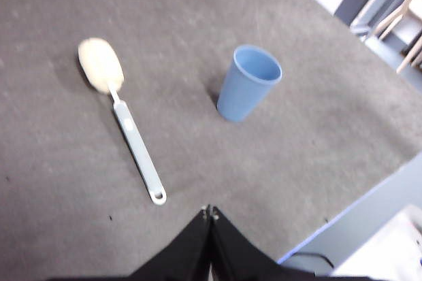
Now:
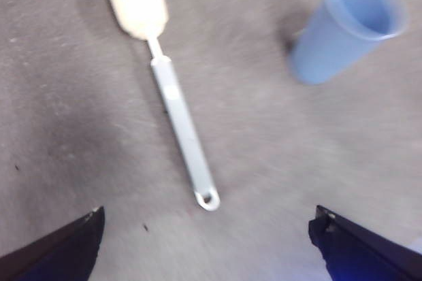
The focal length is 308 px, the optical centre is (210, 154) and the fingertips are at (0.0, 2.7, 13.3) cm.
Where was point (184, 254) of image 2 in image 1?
[141, 235]
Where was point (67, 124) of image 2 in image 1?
[47, 149]
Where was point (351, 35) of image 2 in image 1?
[251, 80]
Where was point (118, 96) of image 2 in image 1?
[87, 130]
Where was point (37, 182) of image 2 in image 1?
[23, 187]
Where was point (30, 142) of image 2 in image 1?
[18, 161]
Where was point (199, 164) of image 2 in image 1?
[152, 172]
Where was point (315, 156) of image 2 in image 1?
[238, 167]
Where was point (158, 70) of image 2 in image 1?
[118, 110]
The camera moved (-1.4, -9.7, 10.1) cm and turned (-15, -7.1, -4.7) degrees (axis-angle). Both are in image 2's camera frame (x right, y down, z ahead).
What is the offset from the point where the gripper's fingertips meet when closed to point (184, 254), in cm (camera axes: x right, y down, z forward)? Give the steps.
In image 1: (141, 235)
Lens distortion: small
Corrected for the turn = (141, 235) rotated by (15, 7.1, 4.7) degrees = (179, 148)
Parallax in y = 148 - 254 = -106 px
Pixels from centre = 148 - 154 = -6 px
Depth = (focal length · move down - pixels from centre · move ahead) / parallax = (308 · (-9.7) - (-6) · 10.1) / (-106) = (-2987.6 - (-60.6)) / (-106) = -2927 / (-106) = 27.6 cm
Right of the camera = (x - centre x) · depth / focal length = (184 - 210) · 27.6 / 308 = -2.3 cm
Down from the camera = (y - centre y) · depth / focal length = (254 - 154) · 27.6 / 308 = 9.0 cm
From the fingertips = (right, down, depth) - fingertips = (-2.3, 9.0, 27.6) - (0.0, 2.7, 13.3) = (-2.3, 6.3, 14.3) cm
Would the fingertips close on that exact spot? no
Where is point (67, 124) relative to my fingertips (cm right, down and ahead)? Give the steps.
In image 1: (47, 149)
Lens distortion: small
Corrected for the turn = (47, 149) rotated by (15, 7.1, 4.7) degrees = (92, 57)
Parallax in y = 57 - 124 = -67 px
Pixels from centre = 57 - 154 = -97 px
Depth = (focal length · move down - pixels from centre · move ahead) / parallax = (308 · (-9.7) - (-97) · 10.1) / (-67) = (-2987.6 - (-979.7)) / (-67) = -2007.9 / (-67) = 30.0 cm
Right of the camera = (x - centre x) · depth / focal length = (67 - 210) · 30.0 / 308 = -13.9 cm
Down from the camera = (y - centre y) · depth / focal length = (124 - 154) · 30.0 / 308 = -2.9 cm
From the fingertips = (right, down, depth) - fingertips = (-13.9, -2.9, 30.0) - (0.0, 2.7, 13.3) = (-13.9, -5.6, 16.7) cm
Would the fingertips close on that exact spot? no
